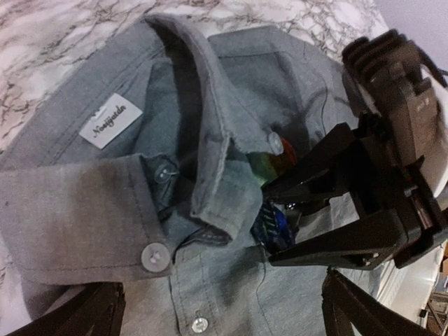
How must the white button seen at x=156, y=258 translate in the camera frame (left/right, up/down, forward/back) to arrive where the shirt seen at x=151, y=211 is?
4 mm left, then 17 mm up, then 9 mm forward
Considering only the vertical axis of the image, is the white label seen at x=114, y=117 down or up from the shirt seen at x=151, y=211?
up
Relative to the white label seen at x=114, y=117, is the gripper on the right? True or false?
true
To reach where the white button seen at x=156, y=258 sits, must the white label seen at x=114, y=117 move closer to the camera or farther from the camera?
closer
